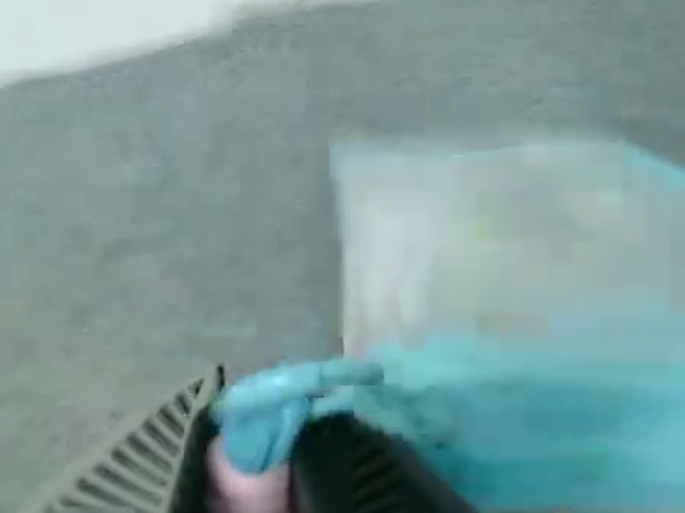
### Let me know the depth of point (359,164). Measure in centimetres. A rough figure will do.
29 cm.

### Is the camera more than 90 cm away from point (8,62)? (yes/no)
No.

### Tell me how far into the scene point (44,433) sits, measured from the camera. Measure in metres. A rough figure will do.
0.24 m.

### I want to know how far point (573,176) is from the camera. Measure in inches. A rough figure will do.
11 in.

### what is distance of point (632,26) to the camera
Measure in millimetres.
322 mm.

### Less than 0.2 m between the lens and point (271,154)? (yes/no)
No.

